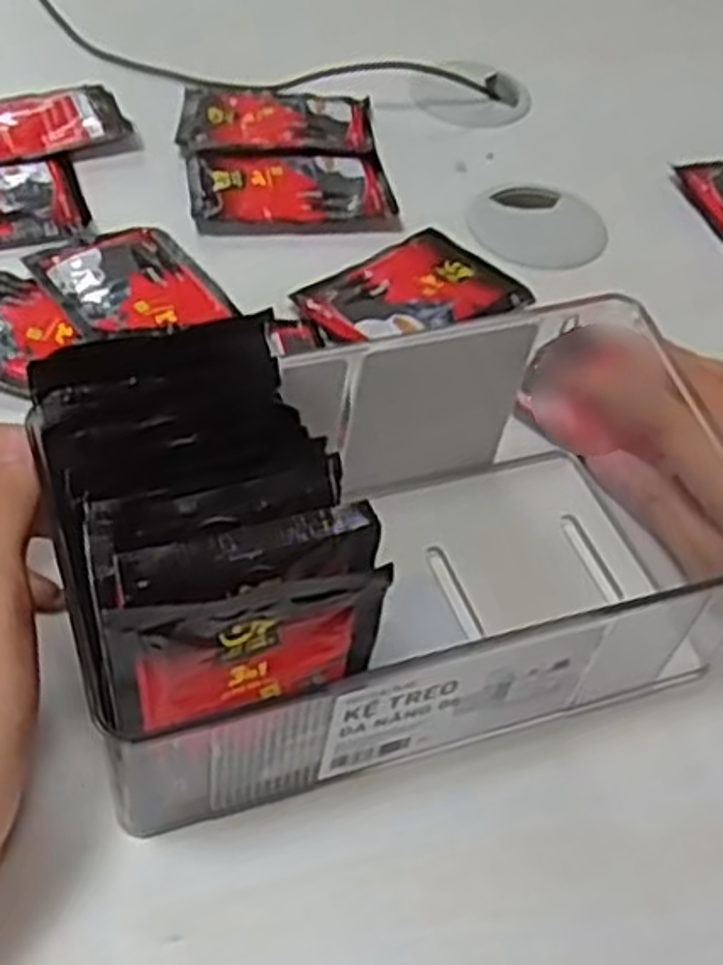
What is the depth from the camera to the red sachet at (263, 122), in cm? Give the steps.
Edges: (178, 122), (371, 122)
True size across the line of sight ≈ 10.2 cm
Size in pixels = 371 − 178 = 193 px
Focal length ≈ 1040 px
Distance = focal length × true size / size in pixels = 1040 × 10.2 / 193 = 55.0 cm
